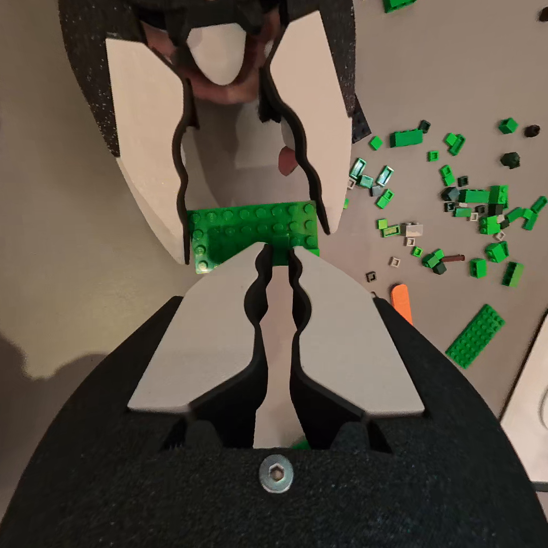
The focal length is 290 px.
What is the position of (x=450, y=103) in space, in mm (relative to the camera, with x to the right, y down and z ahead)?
(146, -141, 238)

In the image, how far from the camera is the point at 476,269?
0.271 meters

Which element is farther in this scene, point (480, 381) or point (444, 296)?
point (480, 381)

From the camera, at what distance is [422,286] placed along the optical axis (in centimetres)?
27.3

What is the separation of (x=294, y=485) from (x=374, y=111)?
0.835 feet

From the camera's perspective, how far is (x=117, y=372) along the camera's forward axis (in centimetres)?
7.1

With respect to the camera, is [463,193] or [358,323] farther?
[463,193]

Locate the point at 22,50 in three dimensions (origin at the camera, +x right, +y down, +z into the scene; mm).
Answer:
(-154, -137, 181)

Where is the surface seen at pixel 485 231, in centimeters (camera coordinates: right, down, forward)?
(19.4, -3.9, 26.5)

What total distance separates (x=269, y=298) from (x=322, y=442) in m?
0.147

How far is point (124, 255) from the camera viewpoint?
219 millimetres

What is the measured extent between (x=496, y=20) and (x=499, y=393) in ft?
1.165

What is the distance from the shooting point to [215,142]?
0.213 m

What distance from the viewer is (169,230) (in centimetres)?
13.7

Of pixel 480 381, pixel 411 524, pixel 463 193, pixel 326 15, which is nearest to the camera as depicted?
pixel 411 524

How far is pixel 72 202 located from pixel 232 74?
5.61 inches

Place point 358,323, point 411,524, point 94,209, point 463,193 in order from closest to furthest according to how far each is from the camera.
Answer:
point 411,524
point 358,323
point 94,209
point 463,193

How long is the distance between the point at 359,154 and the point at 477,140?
0.110m

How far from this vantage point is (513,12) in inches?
9.07

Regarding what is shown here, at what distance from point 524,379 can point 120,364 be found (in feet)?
1.343

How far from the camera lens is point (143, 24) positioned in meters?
0.124

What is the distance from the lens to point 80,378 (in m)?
0.234
